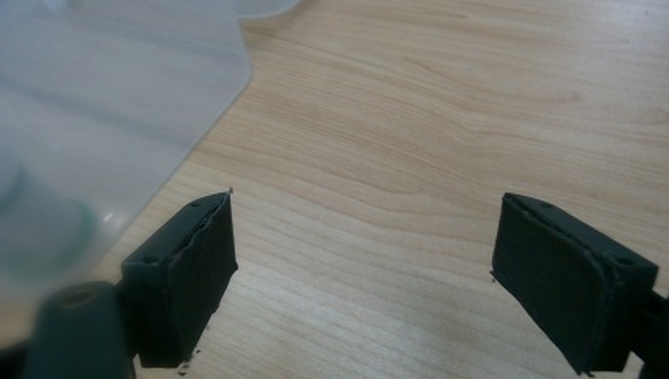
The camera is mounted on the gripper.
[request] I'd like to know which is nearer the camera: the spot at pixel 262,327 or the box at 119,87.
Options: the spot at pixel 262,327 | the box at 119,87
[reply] the spot at pixel 262,327
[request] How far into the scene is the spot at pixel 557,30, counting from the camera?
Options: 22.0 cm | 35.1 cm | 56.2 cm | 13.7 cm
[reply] 22.0 cm
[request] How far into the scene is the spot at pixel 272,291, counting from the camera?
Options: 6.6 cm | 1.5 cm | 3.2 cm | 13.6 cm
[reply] 13.6 cm
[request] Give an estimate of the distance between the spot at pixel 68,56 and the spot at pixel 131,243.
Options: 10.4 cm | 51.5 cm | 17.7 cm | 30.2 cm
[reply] 17.7 cm
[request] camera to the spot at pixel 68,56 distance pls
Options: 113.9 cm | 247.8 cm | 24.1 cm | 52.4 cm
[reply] 24.1 cm
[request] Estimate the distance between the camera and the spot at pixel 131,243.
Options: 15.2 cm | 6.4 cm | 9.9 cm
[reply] 15.2 cm
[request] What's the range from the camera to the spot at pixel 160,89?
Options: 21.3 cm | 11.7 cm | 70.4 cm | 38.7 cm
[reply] 21.3 cm
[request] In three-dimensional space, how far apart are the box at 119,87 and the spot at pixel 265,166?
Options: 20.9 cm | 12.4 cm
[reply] 12.4 cm
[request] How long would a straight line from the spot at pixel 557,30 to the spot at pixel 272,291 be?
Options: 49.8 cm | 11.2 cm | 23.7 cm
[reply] 23.7 cm
